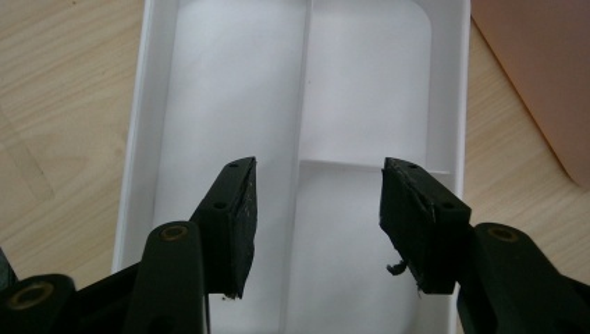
Prompt: Depth estimate for pixel x=89, y=68, please.
Response: I'd estimate 6.5 inches.

Prompt: Distance of pixel x=508, y=177 from the lens?
Response: That's 6.8 inches.

Prompt: What depth would a depth sensor at the camera report for pixel x=210, y=130?
Response: 6.5 inches or so.

